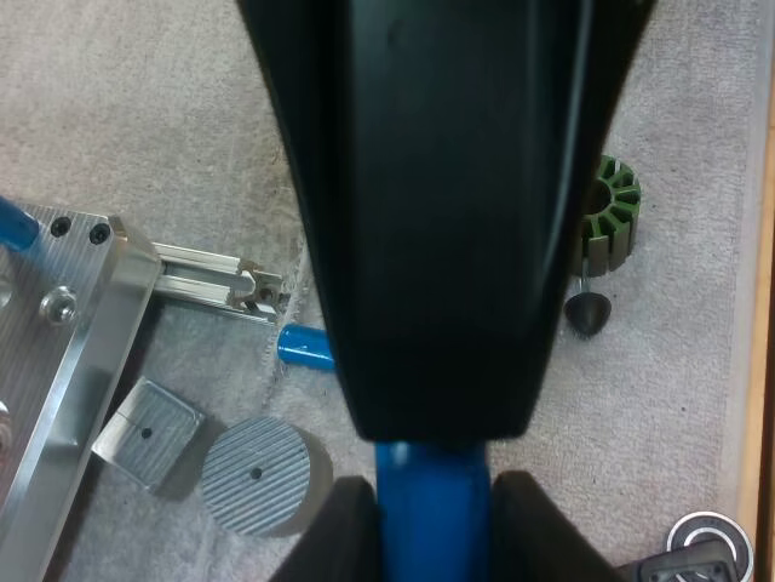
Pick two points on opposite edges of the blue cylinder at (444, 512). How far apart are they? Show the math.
Physical size ≈ 1.3 cm
Edge pixels: (380, 512), (489, 512)
Size in the image = 489 - 380 = 109 px
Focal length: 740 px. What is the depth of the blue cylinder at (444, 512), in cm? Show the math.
Distance from the camera = focal length * physical size / size in the image = 740 * 1.3 / 109 = 8.8 cm
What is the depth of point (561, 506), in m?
0.31
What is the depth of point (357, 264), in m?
0.07
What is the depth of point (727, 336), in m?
0.31
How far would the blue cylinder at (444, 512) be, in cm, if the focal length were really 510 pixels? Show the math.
Distance from the camera = focal length * physical size / size in the image = 510 * 1.3 / 109 = 6.1 cm
